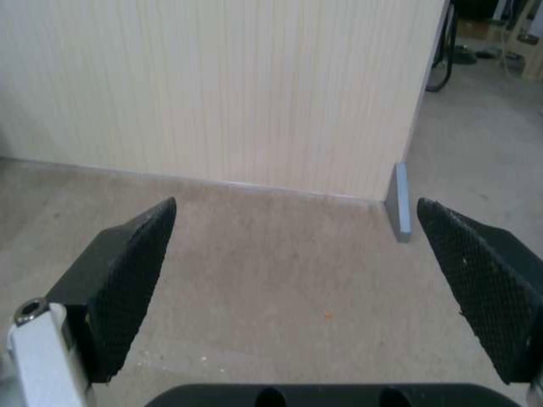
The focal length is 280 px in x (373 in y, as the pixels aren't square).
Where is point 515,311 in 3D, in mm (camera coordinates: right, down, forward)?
(66, 22, 75)

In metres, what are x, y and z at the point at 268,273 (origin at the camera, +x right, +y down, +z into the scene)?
(-0.007, 0.120, 0.637)

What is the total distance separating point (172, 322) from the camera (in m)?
0.538

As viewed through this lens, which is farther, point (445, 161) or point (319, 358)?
point (445, 161)

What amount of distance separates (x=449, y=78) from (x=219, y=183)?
5.832 feet

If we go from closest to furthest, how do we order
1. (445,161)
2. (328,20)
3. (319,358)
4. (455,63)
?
(319,358) < (328,20) < (445,161) < (455,63)

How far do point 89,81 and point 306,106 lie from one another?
581mm

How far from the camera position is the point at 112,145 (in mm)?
838

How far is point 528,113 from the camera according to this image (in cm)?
150.9

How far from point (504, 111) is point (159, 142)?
1.751 m

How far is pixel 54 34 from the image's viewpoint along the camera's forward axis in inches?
27.40

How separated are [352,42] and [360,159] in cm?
24.7

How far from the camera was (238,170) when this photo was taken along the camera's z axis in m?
0.846

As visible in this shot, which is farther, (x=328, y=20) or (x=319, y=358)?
(x=328, y=20)

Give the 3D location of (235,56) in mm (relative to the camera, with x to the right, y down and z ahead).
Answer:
(-89, -271, 686)

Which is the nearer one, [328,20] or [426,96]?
[328,20]

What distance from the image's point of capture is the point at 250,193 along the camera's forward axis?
844 millimetres

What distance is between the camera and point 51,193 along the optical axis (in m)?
0.779

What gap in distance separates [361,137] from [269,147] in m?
0.255

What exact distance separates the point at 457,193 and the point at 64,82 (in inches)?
47.50

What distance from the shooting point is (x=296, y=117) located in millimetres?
749

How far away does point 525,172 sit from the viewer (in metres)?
1.055

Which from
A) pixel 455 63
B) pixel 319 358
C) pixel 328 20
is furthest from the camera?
pixel 455 63
